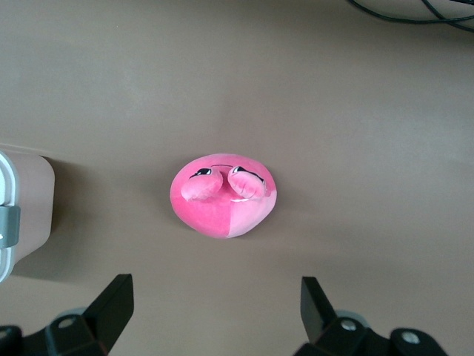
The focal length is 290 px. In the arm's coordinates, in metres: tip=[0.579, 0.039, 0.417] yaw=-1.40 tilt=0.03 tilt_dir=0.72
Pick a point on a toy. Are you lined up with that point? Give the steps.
Toy: pixel (223, 193)
Going straight down, the gripper lands at: (232, 204)
Offset right in the picture ≈ -0.013 m
Offset up in the picture ≈ 0.018 m
Picture right, in the arm's axes = (cos(yaw), sin(yaw)) = (cos(-1.40), sin(-1.40)) = (0.170, -0.985)
Picture up, in the arm's axes = (-sin(yaw), cos(yaw)) = (0.985, 0.170)
Move = offset right · picture right + offset up · picture up = -0.013 · (0.170, -0.985) + 0.018 · (0.985, 0.170) = (0.016, 0.016) m
New position = tip + move = (0.579, 0.039) + (0.016, 0.016) = (0.595, 0.055) m
Length of the move = √(0.016² + 0.016²) = 0.023 m
Lined up (within 0.02 m)? 0.023 ≥ 0.02, so no
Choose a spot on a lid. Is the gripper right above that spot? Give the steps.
Lid: pixel (9, 177)
Going straight down, the gripper lands at: (232, 204)
Offset right in the picture ≈ -0.342 m
Offset up in the picture ≈ 0.041 m
Picture right, in the arm's axes = (cos(yaw), sin(yaw)) = (cos(-1.40), sin(-1.40)) = (0.170, -0.985)
Picture up, in the arm's axes = (-sin(yaw), cos(yaw)) = (0.985, 0.170)
Move = offset right · picture right + offset up · picture up = -0.342 · (0.170, -0.985) + 0.041 · (0.985, 0.170) = (-0.018, 0.344) m
New position = tip + move = (0.579, 0.039) + (-0.018, 0.344) = (0.561, 0.383) m
Length of the move = √((-0.018)² + 0.344²) = 0.344 m
Lined up (within 0.02 m)? 0.344 ≥ 0.02, so no
